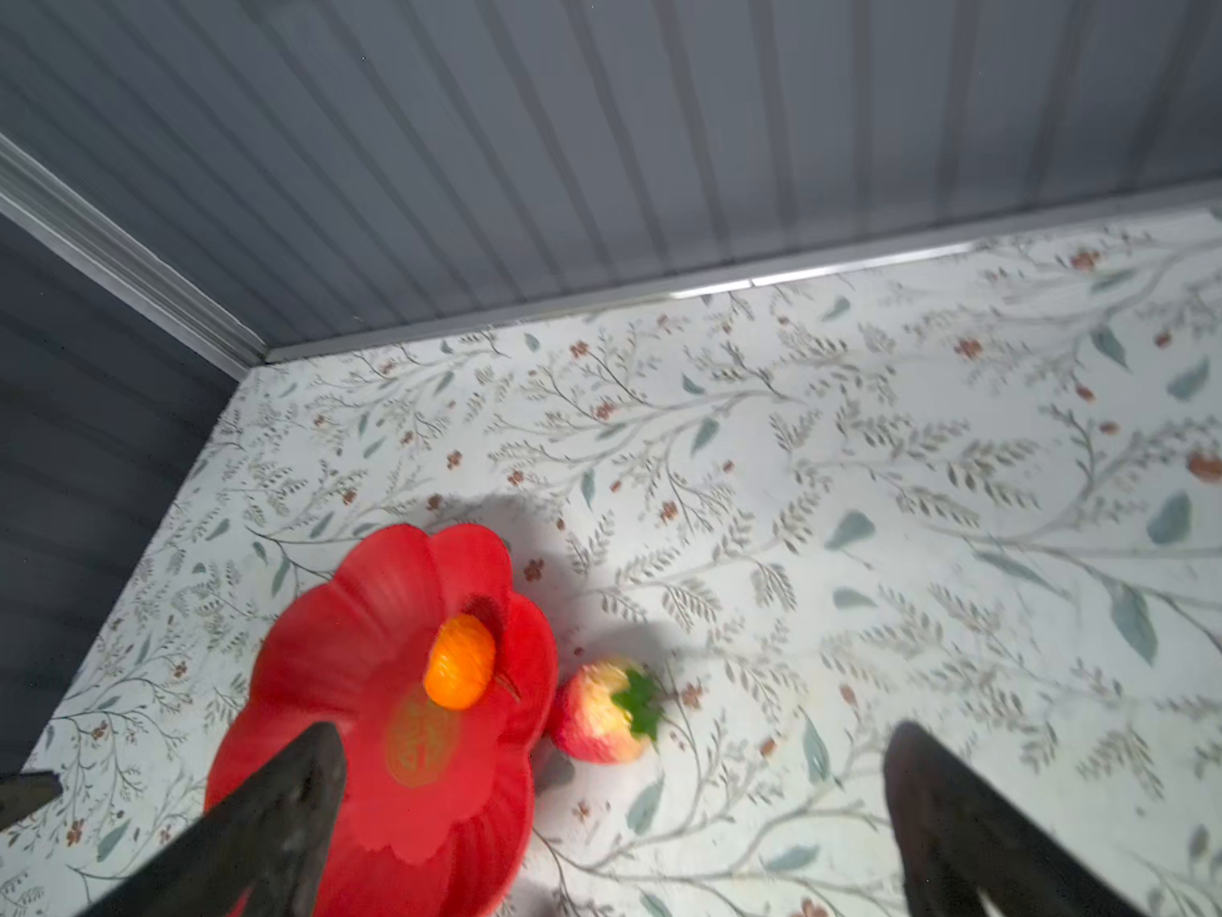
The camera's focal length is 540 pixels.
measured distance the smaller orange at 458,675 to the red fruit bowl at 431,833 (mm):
93
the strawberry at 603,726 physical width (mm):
58
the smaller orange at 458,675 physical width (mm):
40
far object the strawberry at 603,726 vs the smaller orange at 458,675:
smaller orange
